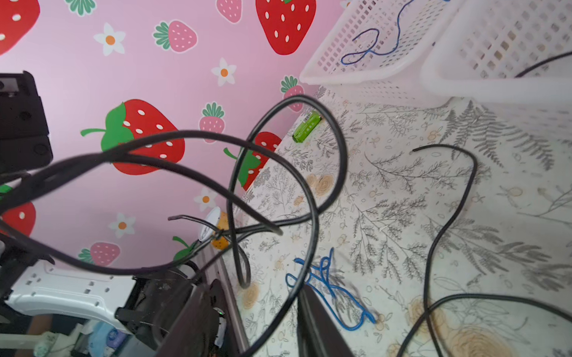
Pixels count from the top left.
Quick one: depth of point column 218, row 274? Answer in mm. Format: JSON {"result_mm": 525}
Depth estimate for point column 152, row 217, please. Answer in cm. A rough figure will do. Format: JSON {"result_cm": 63}
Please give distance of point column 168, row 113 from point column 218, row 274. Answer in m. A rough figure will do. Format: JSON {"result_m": 0.37}
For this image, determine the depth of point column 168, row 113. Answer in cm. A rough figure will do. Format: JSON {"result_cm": 58}
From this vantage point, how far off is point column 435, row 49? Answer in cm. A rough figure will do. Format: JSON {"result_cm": 24}
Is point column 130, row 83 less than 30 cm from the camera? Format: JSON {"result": false}
